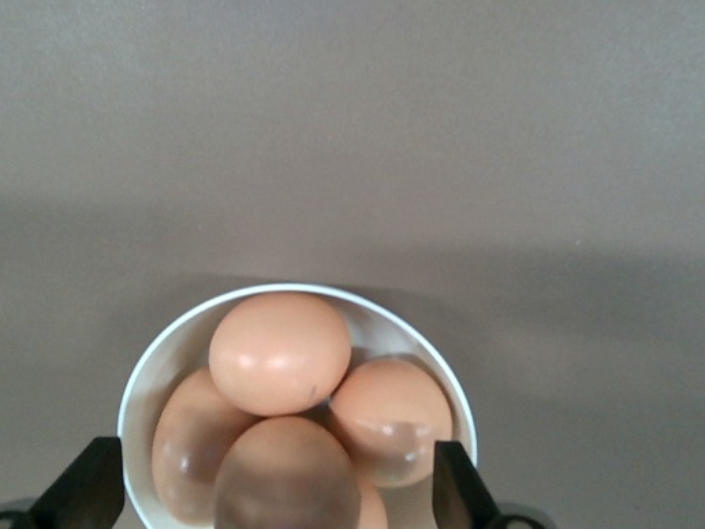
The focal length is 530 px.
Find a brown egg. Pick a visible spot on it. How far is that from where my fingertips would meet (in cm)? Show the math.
Where the fingertips would meet: pixel (282, 451), depth: about 16.4 cm
Brown egg: pixel (288, 492), depth: about 14.5 cm
Ahead = object depth - fingertip depth = 14.5 - 16.4 = -1.9 cm
Right of the fingertips: about 0.3 cm
Down from the fingertips: about 0.5 cm
Straight-line distance = sqrt(ahead^2 + right^2 + down^2) = sqrt((-1.9)^2 + 0.3^2 + 0.5^2) = 2.0 cm
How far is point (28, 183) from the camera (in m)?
0.206
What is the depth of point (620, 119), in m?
0.187
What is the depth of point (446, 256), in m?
0.201
